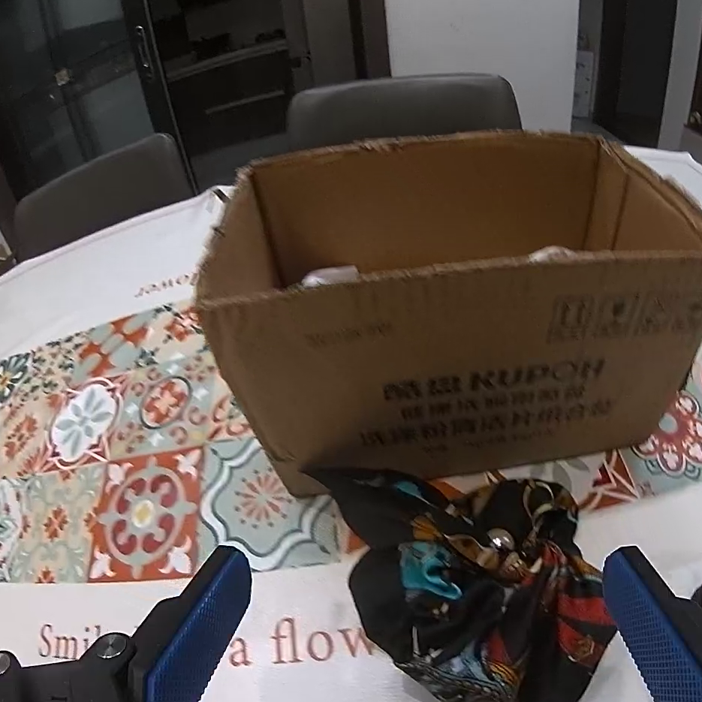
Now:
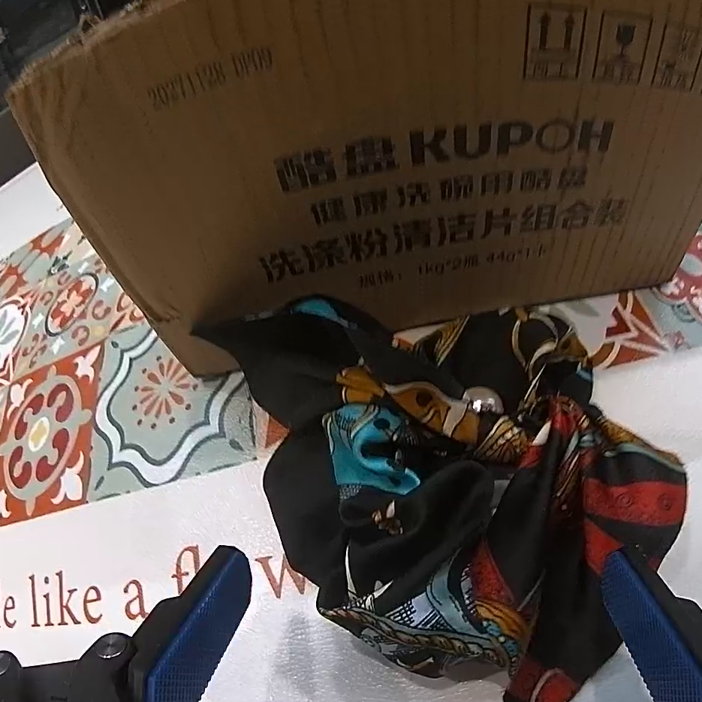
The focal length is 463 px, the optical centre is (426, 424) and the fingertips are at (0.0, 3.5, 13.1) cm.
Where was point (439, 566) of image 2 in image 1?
[469, 641]
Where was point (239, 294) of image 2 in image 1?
[341, 451]
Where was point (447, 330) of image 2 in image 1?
[481, 491]
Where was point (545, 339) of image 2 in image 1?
[545, 501]
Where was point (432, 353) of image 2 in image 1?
[471, 507]
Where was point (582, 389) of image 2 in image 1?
[568, 530]
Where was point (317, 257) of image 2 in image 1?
[399, 436]
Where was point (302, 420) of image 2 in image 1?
[384, 545]
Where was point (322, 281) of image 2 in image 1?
[401, 450]
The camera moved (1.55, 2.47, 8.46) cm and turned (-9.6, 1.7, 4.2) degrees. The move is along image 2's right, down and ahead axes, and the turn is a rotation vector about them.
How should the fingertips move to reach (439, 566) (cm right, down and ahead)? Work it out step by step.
Match in image 1: (469, 641)
Lens distortion: too large to triangulate
Depth ≈ 11.4 cm
Right of the camera = (x − centre x) × depth ÷ focal length = (439 − 426) × 11.4 ÷ 463 = 0.3 cm
Down from the camera = (y − centre y) × depth ÷ focal length = (566 − 424) × 11.4 ÷ 463 = 3.5 cm
From the fingertips = (right, down, depth) − fingertips = (0.3, 3.5, 11.4) − (0.0, 3.5, 13.1) = (0.3, 0.0, -1.7) cm
If I closed now, would that point be between the fingertips? yes
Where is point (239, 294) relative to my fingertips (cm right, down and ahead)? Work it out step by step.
Match in image 1: (341, 451)
Lens distortion: too large to triangulate
Depth ≈ 15.2 cm
Right of the camera ≈ -6.7 cm
Down from the camera ≈ -4.6 cm
From the fingertips = (right, down, depth) − fingertips = (-6.7, -4.6, 15.2) − (0.0, 3.5, 13.1) = (-6.7, -8.1, 2.1) cm
If I closed now, would that point be between the fingertips? no
